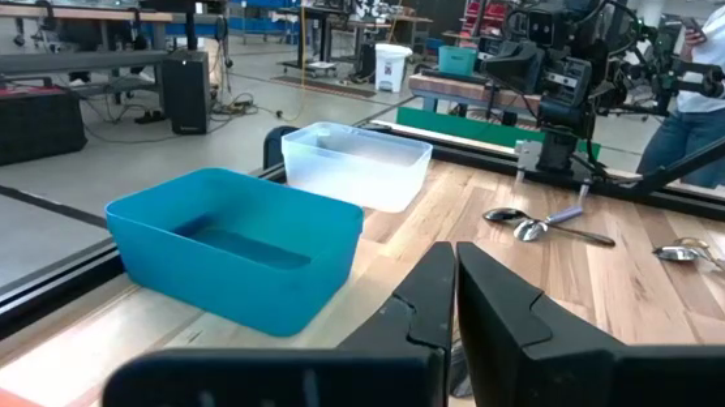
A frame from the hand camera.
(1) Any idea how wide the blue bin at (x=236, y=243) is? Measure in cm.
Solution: 19.8 centimetres
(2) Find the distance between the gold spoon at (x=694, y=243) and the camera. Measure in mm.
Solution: 581 millimetres
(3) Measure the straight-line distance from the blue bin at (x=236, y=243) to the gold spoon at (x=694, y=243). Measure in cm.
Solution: 59.0 centimetres
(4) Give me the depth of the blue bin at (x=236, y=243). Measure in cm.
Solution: 43.8 centimetres
